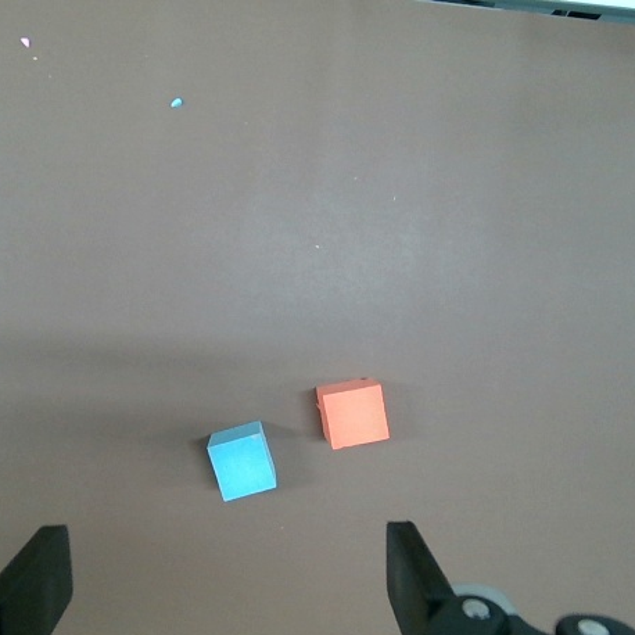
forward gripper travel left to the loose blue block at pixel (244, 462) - 15.3 inches
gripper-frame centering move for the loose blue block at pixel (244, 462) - 0.3 inches to the left, 4.7 inches down
